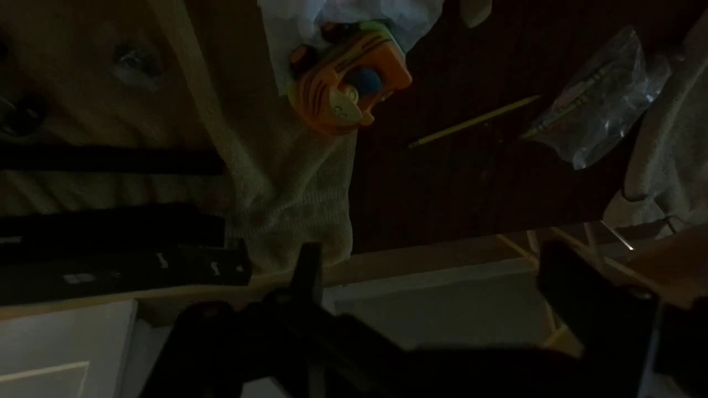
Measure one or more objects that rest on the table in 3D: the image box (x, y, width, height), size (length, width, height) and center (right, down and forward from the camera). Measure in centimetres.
clear plastic bag: [96, 22, 68, 70]; [6.0, 4.0, 2.7]; [-19.7, -12.9, 36.8] cm

